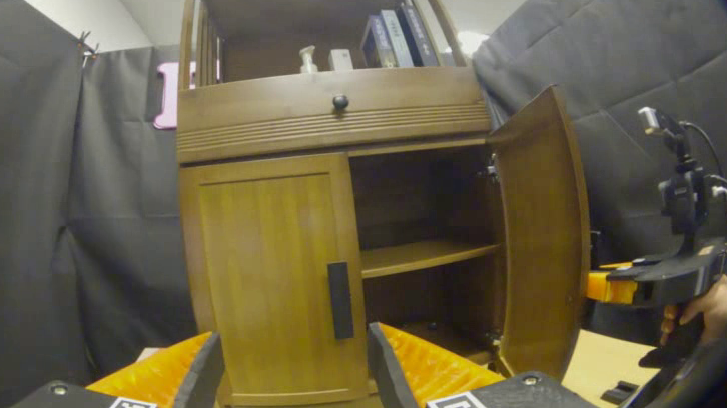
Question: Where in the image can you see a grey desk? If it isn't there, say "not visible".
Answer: not visible

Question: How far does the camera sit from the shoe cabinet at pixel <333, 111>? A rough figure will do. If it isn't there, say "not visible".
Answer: 0.56 meters

